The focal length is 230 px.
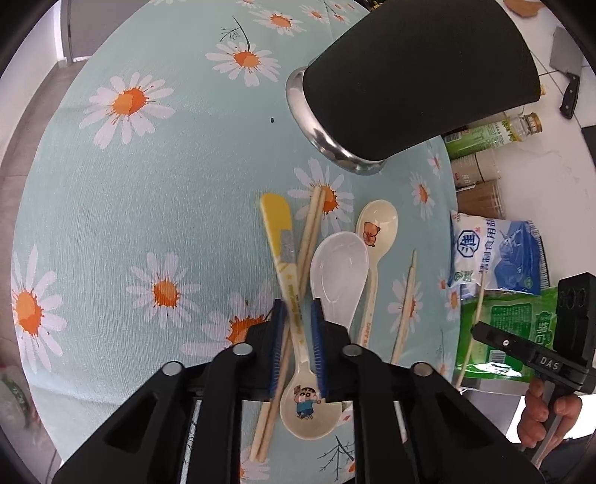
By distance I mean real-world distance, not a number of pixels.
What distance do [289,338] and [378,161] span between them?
0.522 feet

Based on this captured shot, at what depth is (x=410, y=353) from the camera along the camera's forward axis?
199mm

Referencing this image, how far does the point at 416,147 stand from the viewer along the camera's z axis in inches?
9.89

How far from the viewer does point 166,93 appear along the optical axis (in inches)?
3.97

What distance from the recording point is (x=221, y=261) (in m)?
0.115

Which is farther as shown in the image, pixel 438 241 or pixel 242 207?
pixel 438 241

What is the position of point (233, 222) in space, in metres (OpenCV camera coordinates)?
(-0.036, -0.015, 0.120)

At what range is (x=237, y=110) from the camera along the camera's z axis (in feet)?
0.416

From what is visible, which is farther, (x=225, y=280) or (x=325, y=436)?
(x=325, y=436)

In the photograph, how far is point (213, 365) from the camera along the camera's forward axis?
67 mm

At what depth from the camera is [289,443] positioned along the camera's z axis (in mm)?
119

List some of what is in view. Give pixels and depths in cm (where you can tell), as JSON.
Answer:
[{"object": "white spoon", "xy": [337, 275], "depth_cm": 14.1}, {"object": "cream bear spoon", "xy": [376, 231], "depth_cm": 17.6}, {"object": "yellow-handled cartoon spoon", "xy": [294, 319], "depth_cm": 12.8}, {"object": "black utensil cup", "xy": [417, 77], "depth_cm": 8.7}, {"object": "cleaver", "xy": [566, 70]}]

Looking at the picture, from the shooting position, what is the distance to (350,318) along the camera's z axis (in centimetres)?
14.3

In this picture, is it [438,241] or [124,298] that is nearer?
[124,298]

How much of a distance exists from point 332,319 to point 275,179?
9.4cm

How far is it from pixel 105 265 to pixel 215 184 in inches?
2.90

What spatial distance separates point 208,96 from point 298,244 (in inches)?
4.51

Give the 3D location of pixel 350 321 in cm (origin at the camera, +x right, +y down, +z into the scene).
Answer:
(3.3, 4.8, 14.3)
